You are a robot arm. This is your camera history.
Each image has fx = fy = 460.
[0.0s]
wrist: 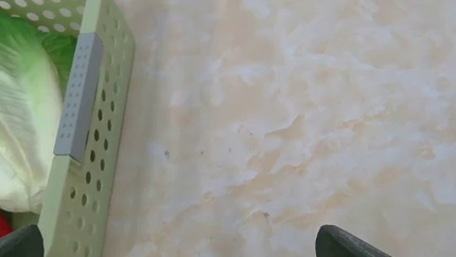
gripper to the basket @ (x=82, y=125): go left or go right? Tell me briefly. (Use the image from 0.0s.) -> Left, as far as I can tell.
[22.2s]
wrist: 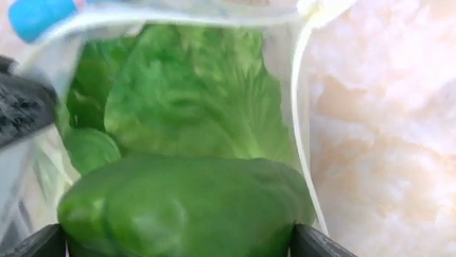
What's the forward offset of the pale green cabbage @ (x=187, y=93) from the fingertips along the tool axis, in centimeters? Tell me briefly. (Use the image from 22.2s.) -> Estimated 7.0 centimeters.
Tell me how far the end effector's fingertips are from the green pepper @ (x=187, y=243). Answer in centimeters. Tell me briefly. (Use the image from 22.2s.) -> 3.3 centimeters.
